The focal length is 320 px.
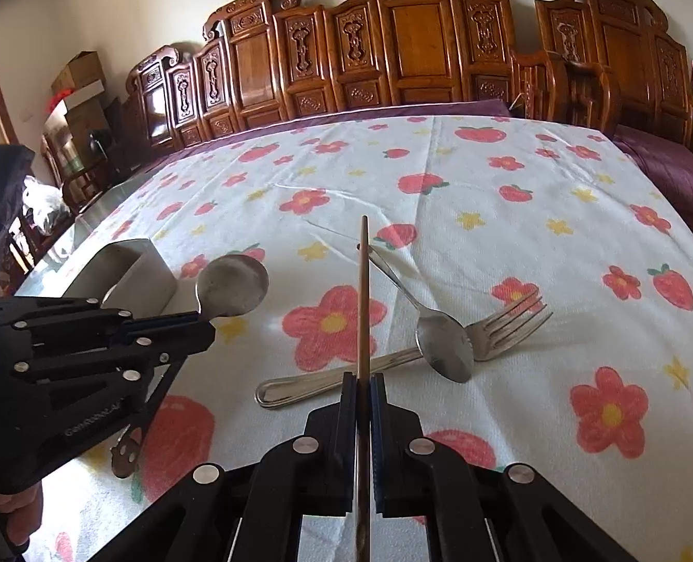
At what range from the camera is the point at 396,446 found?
78 mm

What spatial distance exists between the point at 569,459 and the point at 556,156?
37.9 centimetres

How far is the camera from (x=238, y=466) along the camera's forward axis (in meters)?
0.146

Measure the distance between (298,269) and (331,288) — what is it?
0.040 meters

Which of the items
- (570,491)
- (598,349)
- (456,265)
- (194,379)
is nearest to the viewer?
(570,491)

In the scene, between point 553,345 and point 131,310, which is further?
point 131,310

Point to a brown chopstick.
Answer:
(363, 293)

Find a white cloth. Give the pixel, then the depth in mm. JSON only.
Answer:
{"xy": [520, 205], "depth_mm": 263}

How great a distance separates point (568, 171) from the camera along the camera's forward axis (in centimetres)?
29.9

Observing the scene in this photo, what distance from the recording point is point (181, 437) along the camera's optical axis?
16.4 cm

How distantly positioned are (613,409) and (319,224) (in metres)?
0.278

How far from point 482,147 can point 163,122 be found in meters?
1.762

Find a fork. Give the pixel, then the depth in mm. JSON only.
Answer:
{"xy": [478, 343], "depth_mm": 170}

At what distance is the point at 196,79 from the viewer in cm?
123.5

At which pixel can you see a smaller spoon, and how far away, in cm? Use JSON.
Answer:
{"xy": [442, 342], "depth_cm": 16.8}

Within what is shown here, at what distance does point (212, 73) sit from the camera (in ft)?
3.943

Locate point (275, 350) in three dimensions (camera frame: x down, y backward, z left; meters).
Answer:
(0.045, -0.201, 0.047)

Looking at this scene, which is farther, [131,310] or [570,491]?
[131,310]

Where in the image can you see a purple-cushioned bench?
(686, 179)

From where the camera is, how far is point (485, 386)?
0.496 ft

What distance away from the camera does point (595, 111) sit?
497mm

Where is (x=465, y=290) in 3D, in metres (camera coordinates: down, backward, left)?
(0.005, -0.203, -0.079)
